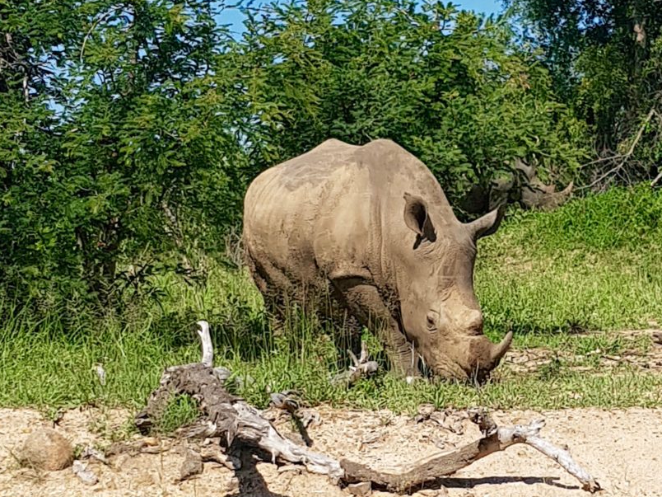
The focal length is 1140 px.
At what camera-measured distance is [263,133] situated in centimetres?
1016

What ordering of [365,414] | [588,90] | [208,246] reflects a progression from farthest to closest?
[588,90]
[208,246]
[365,414]

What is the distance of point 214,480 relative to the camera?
5.77 meters

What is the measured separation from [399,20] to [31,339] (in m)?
4.98

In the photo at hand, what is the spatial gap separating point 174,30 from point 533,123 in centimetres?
398

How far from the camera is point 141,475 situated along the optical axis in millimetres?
5813

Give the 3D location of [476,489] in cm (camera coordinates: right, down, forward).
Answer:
(72, 120, 562)

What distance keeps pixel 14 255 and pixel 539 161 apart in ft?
20.1

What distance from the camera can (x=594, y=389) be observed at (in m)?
7.54

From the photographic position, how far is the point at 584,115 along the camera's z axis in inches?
870

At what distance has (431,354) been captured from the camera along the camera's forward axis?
7941mm

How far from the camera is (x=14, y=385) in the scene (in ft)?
24.3

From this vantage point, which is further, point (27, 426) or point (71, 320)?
point (71, 320)

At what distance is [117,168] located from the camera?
30.8ft

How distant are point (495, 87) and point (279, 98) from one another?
2763 mm

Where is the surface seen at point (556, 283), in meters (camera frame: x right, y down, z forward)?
(2.95, 0.45, 14.82)

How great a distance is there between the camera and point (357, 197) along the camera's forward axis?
8323 millimetres

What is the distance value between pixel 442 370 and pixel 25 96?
4264 mm

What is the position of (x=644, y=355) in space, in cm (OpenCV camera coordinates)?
(269, 92, 967)

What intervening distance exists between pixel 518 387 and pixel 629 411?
3.08ft

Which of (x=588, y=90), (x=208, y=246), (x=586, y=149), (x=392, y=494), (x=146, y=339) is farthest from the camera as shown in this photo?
(x=588, y=90)

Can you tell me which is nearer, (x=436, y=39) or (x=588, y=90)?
(x=436, y=39)
